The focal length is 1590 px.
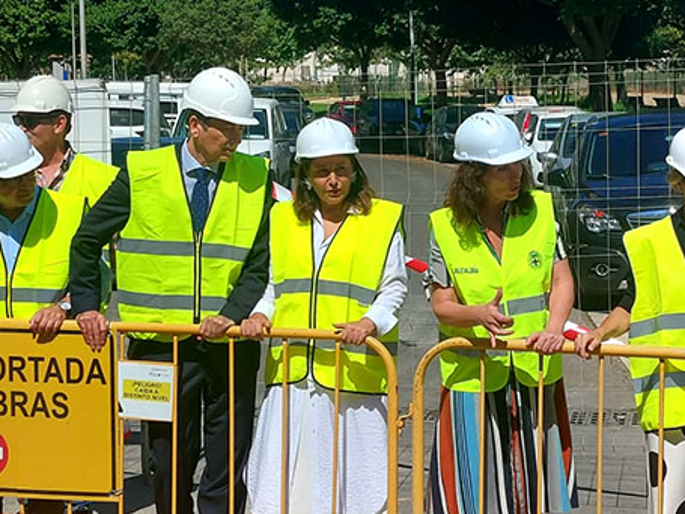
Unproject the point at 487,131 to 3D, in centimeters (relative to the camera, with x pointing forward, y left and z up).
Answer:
(562, -51, 44)

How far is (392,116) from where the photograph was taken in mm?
10238

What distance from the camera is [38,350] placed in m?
6.01

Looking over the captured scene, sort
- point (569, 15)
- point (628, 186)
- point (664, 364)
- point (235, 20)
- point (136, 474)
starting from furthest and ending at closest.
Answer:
point (235, 20), point (569, 15), point (628, 186), point (136, 474), point (664, 364)

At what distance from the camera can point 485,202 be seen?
5.69 metres

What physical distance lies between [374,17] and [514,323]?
50.9 m

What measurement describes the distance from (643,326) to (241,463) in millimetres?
1602

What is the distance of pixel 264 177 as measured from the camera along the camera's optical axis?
604 cm

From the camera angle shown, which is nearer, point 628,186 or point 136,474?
point 136,474

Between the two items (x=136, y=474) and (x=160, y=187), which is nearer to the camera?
(x=160, y=187)

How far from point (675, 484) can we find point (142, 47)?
76979 mm

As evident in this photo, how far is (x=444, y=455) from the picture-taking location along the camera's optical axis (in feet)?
18.8

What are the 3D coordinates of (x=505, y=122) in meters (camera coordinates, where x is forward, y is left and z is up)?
(5.68, -0.58, 0.48)

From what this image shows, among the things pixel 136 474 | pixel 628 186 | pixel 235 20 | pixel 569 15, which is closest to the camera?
pixel 136 474

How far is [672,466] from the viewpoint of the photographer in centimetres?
545

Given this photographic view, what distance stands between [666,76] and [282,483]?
5.14 metres

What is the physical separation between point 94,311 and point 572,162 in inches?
276

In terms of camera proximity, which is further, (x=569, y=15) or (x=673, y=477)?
(x=569, y=15)

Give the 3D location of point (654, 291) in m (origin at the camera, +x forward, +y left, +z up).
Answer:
(5.52, -1.09, -0.12)

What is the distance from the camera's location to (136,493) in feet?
26.8

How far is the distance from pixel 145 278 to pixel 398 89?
4.52m

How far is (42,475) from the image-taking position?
6.06 m

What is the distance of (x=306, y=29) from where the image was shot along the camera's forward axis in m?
60.4
